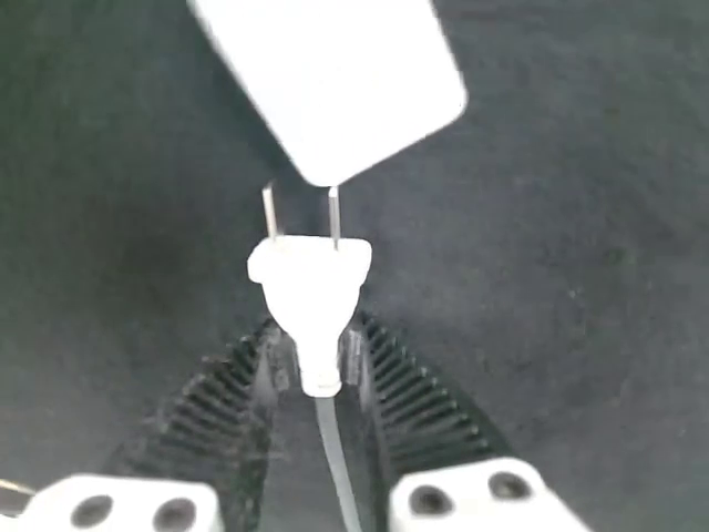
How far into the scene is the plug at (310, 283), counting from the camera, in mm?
108mm

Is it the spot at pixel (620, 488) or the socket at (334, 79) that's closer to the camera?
the socket at (334, 79)

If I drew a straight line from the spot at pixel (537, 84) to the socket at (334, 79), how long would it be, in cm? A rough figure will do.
4cm

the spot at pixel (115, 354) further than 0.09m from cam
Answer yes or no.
yes

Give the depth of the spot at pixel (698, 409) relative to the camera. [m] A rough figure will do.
0.14m

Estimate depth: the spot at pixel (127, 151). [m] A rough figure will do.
0.11m

